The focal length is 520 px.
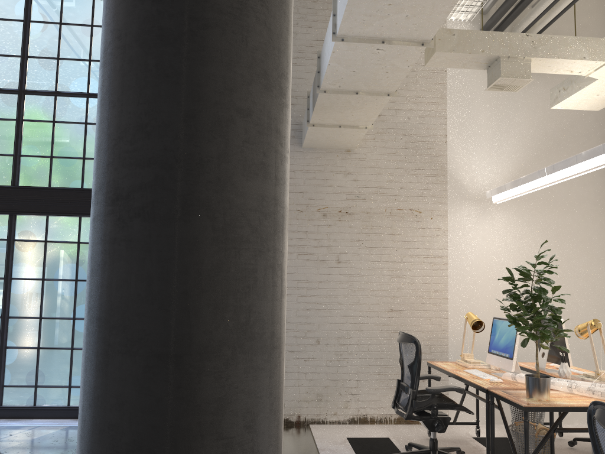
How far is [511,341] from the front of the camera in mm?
4288

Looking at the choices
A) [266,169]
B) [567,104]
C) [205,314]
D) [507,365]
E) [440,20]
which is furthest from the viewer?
[567,104]

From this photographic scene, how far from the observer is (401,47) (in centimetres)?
336

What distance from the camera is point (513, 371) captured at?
4201mm

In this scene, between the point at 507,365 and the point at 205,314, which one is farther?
the point at 507,365

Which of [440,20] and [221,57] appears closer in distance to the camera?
[221,57]

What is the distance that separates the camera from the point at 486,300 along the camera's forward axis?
586cm

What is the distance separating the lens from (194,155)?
1210 millimetres

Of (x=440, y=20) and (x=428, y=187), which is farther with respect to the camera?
(x=428, y=187)

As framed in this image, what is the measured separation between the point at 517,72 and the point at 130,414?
3.50 m

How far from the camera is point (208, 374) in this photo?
1.18 metres

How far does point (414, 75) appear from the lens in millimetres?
6044

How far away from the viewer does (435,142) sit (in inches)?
236

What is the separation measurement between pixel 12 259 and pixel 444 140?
16.5 feet

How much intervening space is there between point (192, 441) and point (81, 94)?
5.75 m

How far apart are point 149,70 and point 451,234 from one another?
5111 mm

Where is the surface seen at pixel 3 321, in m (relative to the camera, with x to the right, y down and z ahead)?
(-3.25, 0.94, 5.70)

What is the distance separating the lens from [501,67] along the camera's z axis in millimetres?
3667

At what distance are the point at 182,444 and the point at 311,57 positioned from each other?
543 cm

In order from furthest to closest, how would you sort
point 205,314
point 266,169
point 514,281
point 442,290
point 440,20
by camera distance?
point 442,290 > point 514,281 > point 440,20 > point 266,169 > point 205,314

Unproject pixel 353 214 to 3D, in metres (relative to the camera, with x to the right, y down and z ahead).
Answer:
(0.57, -0.23, 5.83)

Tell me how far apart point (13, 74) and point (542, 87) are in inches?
242

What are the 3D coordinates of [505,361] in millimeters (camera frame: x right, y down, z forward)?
(1675, 1043, 4325)
